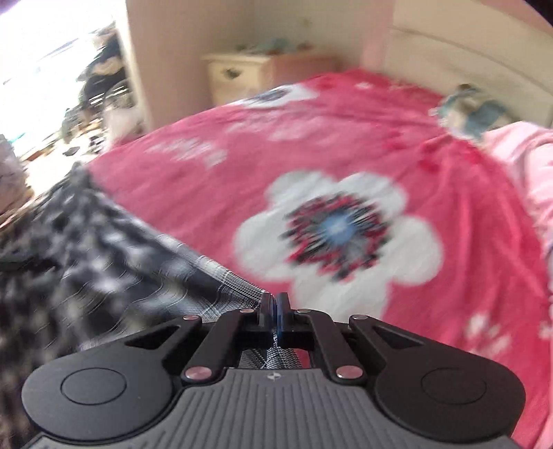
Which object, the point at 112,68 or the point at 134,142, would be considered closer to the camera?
the point at 134,142

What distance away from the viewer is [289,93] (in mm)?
565

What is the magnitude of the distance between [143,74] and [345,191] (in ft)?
4.285

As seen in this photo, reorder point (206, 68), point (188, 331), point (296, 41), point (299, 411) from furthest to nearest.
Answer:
point (206, 68) > point (296, 41) > point (188, 331) > point (299, 411)

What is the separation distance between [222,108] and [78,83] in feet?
4.860

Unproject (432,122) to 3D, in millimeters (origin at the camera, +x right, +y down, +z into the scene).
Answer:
(353, -256, 459)

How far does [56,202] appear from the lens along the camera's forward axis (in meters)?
0.325

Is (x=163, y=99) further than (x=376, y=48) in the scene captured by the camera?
Yes

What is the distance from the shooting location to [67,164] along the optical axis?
145.5cm

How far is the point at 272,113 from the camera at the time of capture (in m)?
0.486

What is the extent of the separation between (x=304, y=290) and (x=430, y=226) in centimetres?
17.4

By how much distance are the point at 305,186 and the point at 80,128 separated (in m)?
1.925

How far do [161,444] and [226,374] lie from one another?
2.6 cm

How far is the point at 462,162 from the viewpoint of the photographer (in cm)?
35.5

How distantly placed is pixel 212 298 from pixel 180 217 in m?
0.146

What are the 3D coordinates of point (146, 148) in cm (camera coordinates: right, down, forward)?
(-24.4, -16.6, 42.5)

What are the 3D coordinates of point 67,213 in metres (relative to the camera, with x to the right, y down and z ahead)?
(-0.324, -0.036, 0.308)

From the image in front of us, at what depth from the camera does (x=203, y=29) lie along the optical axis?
1011 millimetres

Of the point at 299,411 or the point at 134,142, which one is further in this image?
the point at 134,142

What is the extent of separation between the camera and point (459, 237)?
0.250 meters

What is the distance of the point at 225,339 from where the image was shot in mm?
73

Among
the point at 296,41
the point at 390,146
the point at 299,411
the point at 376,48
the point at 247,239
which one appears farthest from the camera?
the point at 296,41

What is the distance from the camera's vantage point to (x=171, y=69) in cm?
108.3
